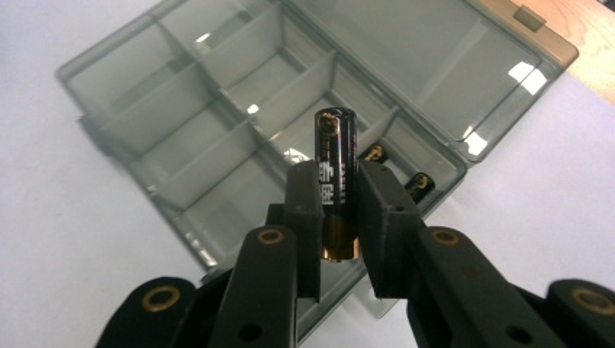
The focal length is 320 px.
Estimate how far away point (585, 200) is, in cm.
19.5
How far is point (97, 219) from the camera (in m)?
0.193
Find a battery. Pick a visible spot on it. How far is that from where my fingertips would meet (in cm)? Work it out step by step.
Where the fingertips would meet: at (331, 192), depth ≈ 11.2 cm
Battery: at (334, 119), depth ≈ 10.3 cm
Ahead = object depth - fingertip depth = 10.3 - 11.2 = -0.9 cm
Right of the fingertips ≈ 0.0 cm
Down from the fingertips ≈ -2.4 cm
Straight-line distance = √(ahead² + right² + down²) = √((-0.9)² + 0.0² + (-2.4)²) = 2.6 cm
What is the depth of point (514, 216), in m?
0.192
